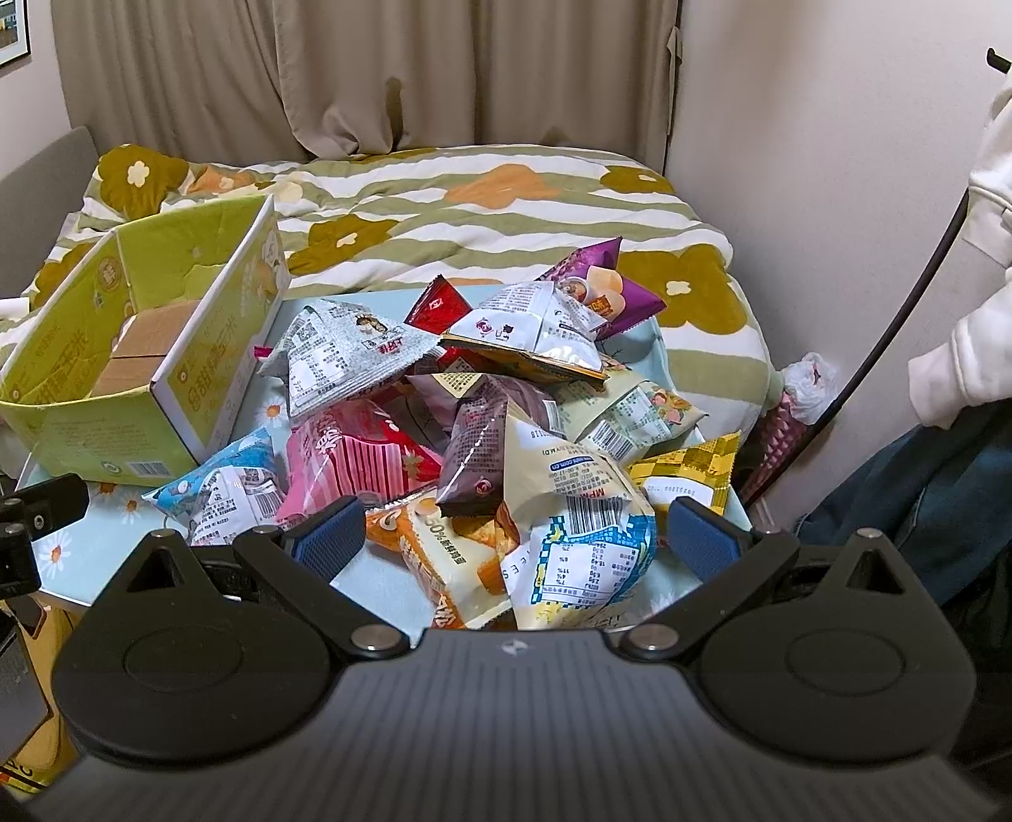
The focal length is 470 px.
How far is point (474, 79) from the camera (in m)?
1.264
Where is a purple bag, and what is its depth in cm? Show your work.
Position in the image: (588, 275)
Opposite edges: (575, 251), (627, 329)
Span in the image = sqrt((627 - 575)^2 + (329 - 251)^2) = 94 px
Physical span: about 8.7 cm
Distance from the camera = focal length * physical span / span in the image = 470 * 8.7 / 94 = 43.5 cm
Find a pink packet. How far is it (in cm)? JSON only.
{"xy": [349, 449], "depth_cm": 28.9}
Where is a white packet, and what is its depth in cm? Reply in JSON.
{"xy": [335, 352], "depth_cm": 30.4}
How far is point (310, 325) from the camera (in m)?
0.313
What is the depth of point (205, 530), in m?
0.248
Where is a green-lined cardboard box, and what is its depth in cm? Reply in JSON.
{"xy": [215, 252], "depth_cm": 47.9}
